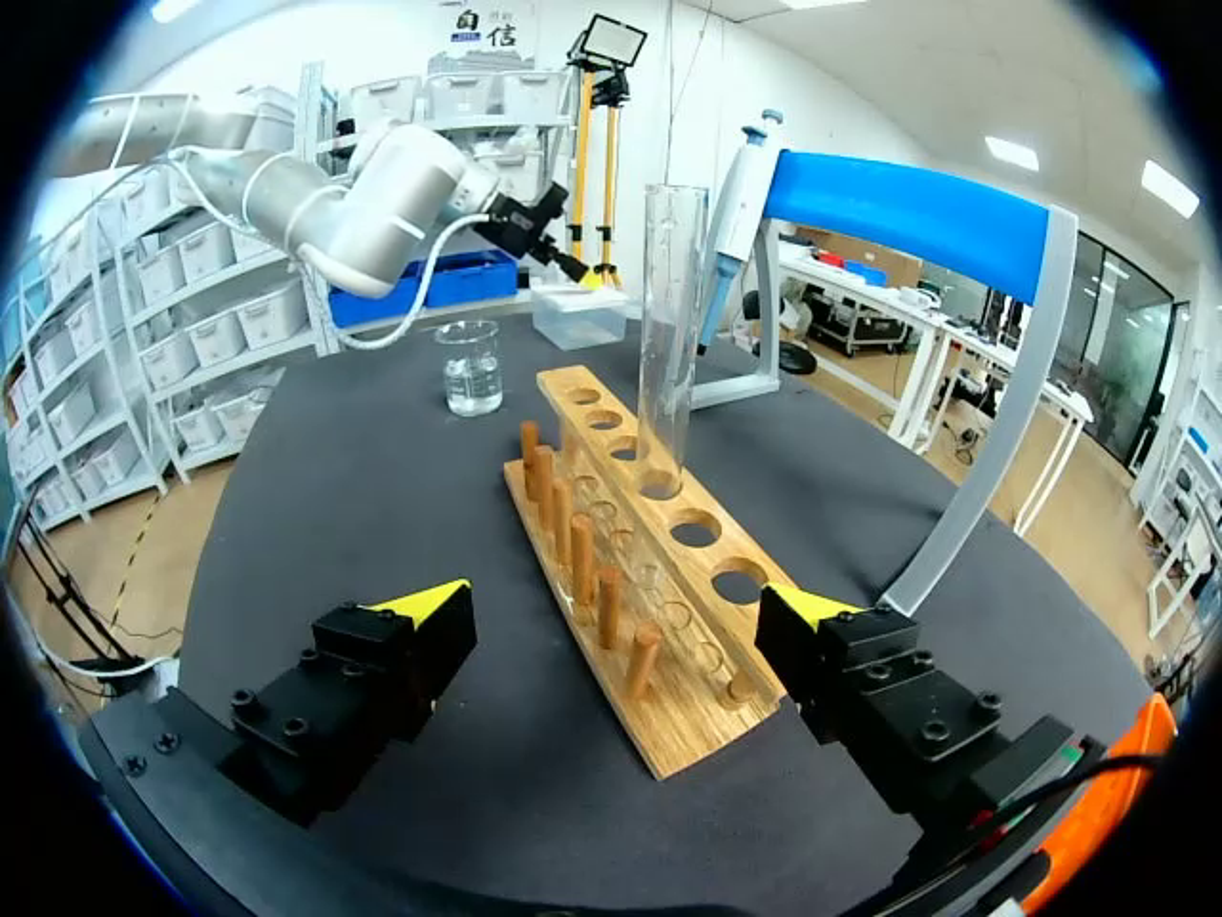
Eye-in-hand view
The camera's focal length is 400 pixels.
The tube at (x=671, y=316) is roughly 0.8 in across.
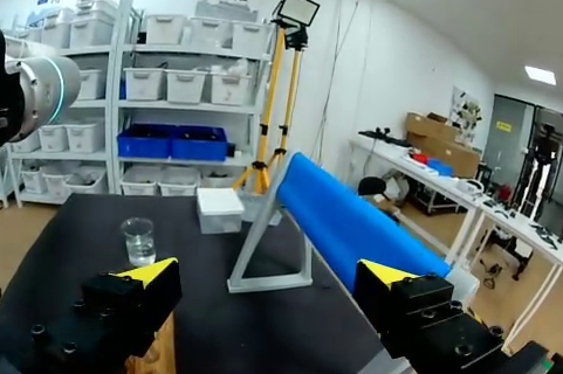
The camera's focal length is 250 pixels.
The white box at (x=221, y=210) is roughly 4.3 in across.
